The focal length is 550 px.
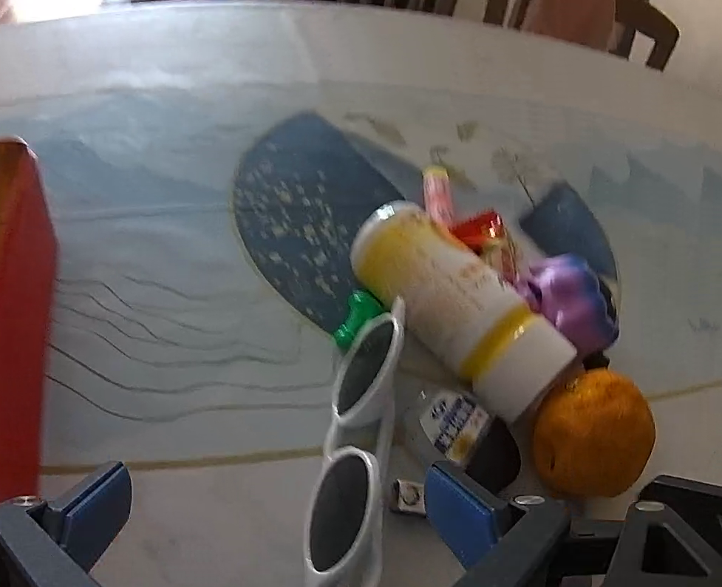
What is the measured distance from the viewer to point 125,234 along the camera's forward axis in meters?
0.270

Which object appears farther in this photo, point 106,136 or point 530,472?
point 106,136

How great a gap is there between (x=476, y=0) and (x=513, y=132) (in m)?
1.859

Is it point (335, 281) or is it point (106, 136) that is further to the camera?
point (106, 136)

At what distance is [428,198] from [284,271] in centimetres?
10.0

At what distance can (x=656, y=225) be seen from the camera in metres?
0.384

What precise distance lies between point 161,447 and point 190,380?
33 millimetres

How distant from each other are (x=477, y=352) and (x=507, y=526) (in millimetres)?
127

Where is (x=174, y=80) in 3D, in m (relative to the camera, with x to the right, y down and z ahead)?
(-0.136, -0.164, 0.381)

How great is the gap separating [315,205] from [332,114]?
0.103 m

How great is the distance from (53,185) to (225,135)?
0.375 feet

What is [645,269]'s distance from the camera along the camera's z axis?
34.3 cm

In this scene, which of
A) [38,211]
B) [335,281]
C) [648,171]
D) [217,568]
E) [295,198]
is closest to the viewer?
[217,568]

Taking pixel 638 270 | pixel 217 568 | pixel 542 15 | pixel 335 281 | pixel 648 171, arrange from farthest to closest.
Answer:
pixel 542 15 > pixel 648 171 > pixel 638 270 > pixel 335 281 > pixel 217 568

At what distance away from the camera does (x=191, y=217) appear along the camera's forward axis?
28.7 centimetres

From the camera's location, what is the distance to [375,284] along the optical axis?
25.2 centimetres

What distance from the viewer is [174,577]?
16.9 centimetres

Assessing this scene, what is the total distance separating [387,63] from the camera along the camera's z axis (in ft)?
1.497

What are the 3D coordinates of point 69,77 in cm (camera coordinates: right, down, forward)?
(-22.0, -17.5, 36.8)

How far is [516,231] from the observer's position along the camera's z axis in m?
0.336

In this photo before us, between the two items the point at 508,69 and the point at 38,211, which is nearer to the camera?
the point at 38,211

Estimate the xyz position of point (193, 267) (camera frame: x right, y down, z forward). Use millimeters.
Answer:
(-82, -13, 265)

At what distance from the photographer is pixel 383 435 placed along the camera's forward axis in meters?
0.198
